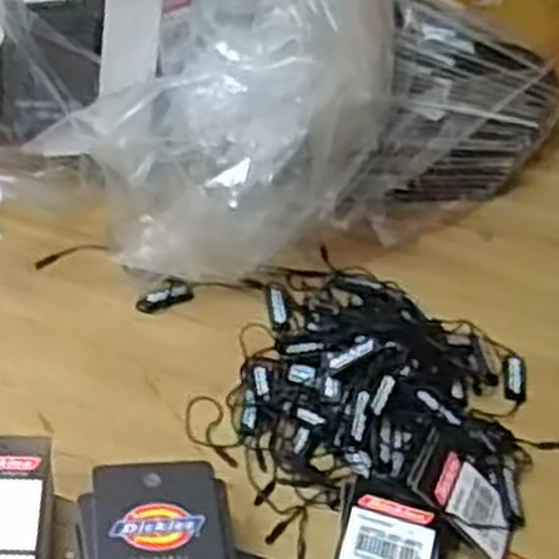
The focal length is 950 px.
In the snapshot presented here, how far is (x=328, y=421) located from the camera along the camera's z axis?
1.444 feet

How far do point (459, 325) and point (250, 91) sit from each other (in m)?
0.160

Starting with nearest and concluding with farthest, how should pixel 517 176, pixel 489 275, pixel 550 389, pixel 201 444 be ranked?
pixel 201 444 → pixel 550 389 → pixel 489 275 → pixel 517 176

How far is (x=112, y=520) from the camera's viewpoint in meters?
0.362

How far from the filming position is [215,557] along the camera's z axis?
36.1cm

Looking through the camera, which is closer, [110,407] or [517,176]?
[110,407]

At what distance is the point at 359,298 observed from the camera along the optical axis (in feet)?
1.677

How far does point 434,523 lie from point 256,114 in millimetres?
209

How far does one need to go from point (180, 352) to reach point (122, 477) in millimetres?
105

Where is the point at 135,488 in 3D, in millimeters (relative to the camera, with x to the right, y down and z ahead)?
(-58, 85, 377)

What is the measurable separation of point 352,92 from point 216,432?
18.9 centimetres

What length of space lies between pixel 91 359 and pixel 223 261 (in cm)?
8.6

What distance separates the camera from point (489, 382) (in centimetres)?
48.6

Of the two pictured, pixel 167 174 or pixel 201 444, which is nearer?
pixel 201 444

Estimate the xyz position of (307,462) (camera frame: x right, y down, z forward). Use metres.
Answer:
(0.012, 0.083, 0.431)

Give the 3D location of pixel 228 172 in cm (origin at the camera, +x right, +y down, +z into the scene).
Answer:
(-2.4, -5.0, 45.2)

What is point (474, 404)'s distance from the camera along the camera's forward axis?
0.477 metres

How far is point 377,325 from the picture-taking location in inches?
18.57

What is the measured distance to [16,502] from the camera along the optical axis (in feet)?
1.280

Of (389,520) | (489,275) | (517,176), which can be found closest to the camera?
(389,520)

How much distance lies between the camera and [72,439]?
0.428 meters

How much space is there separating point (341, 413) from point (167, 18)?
0.258 m
